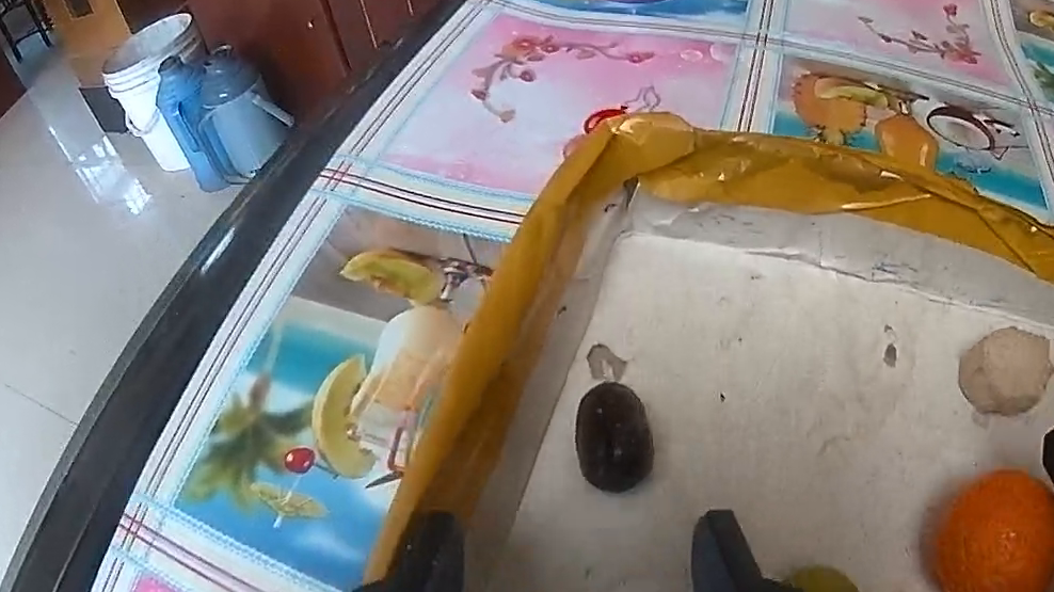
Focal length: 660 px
Query: To put the tray at pixel x=851, y=177 where the dark plum-like fruit at pixel x=615, y=444 is, should it go right or left in the photo?
Result: Left.
Query: Is the dark plum-like fruit at pixel x=615, y=444 under 3 cm wide?
Result: Yes.
Query: On screen, relative to the dark plum-like fruit at pixel x=615, y=444, is the tray at pixel x=851, y=177 up or down?
Result: Up.
